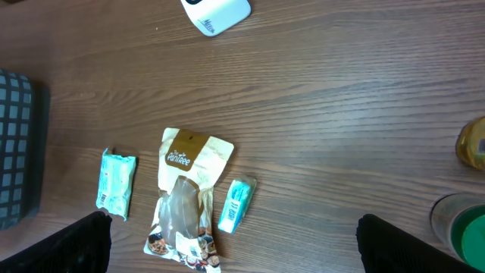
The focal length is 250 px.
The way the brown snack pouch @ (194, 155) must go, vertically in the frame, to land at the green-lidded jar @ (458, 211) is down.
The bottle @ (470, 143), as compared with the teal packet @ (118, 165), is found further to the right in the image.
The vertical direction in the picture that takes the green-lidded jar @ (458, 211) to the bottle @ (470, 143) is up.
